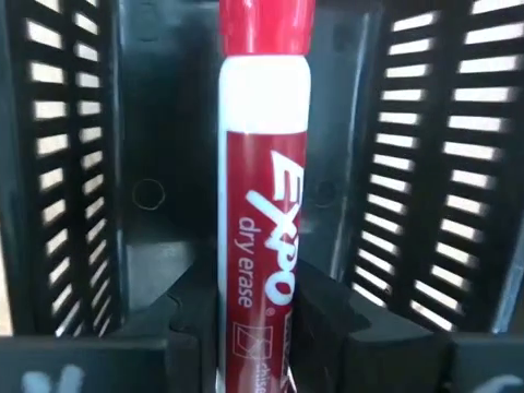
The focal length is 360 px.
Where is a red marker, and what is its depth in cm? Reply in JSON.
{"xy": [264, 218], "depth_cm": 6.7}
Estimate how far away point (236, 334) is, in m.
0.077
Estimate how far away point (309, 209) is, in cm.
12.9
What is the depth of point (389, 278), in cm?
11.6
